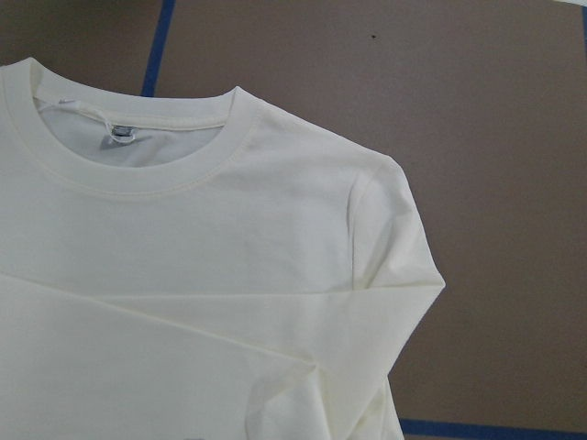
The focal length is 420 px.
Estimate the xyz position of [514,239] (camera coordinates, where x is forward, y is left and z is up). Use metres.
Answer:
(0.346, -0.179, -0.017)

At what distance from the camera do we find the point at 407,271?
0.328m

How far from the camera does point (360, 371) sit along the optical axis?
0.994 feet

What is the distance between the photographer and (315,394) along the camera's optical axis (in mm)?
295

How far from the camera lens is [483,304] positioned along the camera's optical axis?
32.8cm

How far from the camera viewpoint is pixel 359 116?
0.362 meters

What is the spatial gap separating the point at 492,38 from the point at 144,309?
39.1cm

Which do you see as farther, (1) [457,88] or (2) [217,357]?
(1) [457,88]

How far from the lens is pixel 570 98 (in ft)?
1.289

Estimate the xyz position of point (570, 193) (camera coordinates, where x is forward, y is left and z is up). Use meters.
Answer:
(0.365, -0.238, 0.021)

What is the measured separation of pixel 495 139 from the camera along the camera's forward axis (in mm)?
371

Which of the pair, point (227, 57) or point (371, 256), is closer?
point (371, 256)

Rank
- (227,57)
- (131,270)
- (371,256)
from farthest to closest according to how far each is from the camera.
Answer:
(227,57)
(371,256)
(131,270)

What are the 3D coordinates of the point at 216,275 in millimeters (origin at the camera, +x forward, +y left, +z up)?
(311, 57, -42)

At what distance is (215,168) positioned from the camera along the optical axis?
0.333 meters

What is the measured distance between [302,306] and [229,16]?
0.260 meters

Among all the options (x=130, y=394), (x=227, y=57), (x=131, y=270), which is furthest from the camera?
(x=227, y=57)

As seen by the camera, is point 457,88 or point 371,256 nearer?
point 371,256

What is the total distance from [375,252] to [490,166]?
0.430 feet

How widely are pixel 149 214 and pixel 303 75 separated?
17.4 cm

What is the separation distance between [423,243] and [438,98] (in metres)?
0.135

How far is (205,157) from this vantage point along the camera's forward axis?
33.5cm

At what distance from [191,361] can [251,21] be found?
11.34 inches
